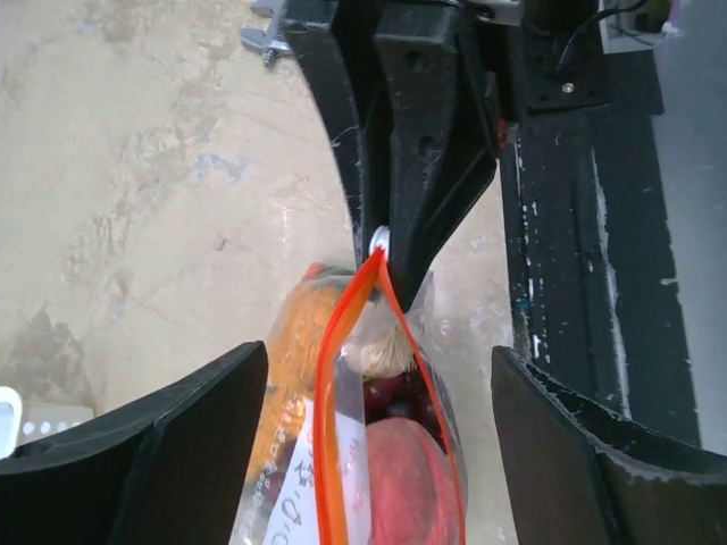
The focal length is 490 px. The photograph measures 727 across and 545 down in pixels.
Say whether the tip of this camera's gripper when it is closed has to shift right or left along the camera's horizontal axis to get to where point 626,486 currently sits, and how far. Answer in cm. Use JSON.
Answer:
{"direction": "right", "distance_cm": 2.8}

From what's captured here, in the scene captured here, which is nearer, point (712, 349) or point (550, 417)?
point (550, 417)

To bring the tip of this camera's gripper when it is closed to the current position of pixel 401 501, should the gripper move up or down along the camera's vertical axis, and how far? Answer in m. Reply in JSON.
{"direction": "down", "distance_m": 0.080}

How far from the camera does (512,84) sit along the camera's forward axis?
18.6cm

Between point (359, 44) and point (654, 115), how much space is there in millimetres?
346

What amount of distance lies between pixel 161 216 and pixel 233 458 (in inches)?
16.20

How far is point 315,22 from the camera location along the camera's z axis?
0.15 metres

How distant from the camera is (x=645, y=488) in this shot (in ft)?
0.17

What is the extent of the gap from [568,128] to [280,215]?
0.876ft

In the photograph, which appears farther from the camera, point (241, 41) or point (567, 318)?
point (241, 41)

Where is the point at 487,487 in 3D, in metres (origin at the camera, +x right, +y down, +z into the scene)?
(0.093, 0.161, 0.357)

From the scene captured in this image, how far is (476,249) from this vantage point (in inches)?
16.04

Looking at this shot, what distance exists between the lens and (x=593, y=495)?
68 mm

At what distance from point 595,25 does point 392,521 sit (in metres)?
0.44

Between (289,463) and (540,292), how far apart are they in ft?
0.78

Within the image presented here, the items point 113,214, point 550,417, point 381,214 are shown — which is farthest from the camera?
point 113,214

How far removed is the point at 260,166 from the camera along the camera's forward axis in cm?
47.6

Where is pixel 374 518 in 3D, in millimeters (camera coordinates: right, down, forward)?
(5, 111, 220)

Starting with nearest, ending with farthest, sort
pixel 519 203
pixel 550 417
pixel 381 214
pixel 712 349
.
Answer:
pixel 550 417
pixel 381 214
pixel 712 349
pixel 519 203

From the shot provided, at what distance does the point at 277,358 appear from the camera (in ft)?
0.97

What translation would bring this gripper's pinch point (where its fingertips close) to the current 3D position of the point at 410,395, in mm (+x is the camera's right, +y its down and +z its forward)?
(21, 41, 114)

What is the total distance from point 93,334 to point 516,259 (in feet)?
1.26

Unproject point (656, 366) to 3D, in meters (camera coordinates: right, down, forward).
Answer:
(0.216, 0.069, 0.344)

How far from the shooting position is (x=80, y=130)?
53.9cm

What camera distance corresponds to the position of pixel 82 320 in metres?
0.47

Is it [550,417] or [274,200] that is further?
[274,200]

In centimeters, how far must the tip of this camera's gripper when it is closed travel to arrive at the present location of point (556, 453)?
7.1
